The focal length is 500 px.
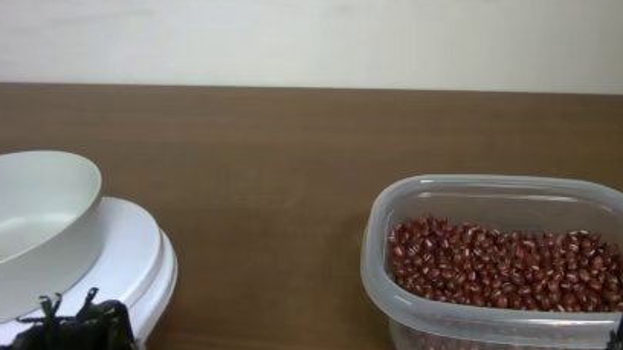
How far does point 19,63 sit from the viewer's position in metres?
0.697

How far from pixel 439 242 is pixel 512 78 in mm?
369

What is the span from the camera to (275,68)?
63.2 centimetres

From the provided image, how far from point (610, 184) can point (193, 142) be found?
406 mm

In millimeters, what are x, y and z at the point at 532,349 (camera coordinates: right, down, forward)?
(102, 81, 222)

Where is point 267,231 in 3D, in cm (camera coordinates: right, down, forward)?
(-3.2, 4.4, 39.8)

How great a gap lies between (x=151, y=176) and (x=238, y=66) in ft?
0.716

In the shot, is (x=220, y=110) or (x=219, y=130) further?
(x=220, y=110)

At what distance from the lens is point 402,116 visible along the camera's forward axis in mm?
551

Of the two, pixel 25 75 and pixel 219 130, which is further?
pixel 25 75

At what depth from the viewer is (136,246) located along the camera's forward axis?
13.12 inches

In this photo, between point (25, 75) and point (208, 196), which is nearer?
point (208, 196)

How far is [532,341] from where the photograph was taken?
212 millimetres

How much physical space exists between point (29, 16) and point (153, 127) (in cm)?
24.8

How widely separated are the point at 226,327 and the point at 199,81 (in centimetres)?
41.3

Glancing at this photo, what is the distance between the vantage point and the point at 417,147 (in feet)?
1.605

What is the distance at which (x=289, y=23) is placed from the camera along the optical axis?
1.963 ft

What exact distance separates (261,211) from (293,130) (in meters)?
0.144

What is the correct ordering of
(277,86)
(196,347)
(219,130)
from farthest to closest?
(277,86) → (219,130) → (196,347)

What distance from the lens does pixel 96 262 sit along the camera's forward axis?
1.057 ft

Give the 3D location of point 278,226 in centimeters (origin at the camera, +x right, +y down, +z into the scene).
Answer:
(-2.4, 4.1, 40.3)

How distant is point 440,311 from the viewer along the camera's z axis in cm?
22.1

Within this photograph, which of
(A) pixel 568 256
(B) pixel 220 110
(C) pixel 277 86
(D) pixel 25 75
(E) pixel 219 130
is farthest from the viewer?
(D) pixel 25 75
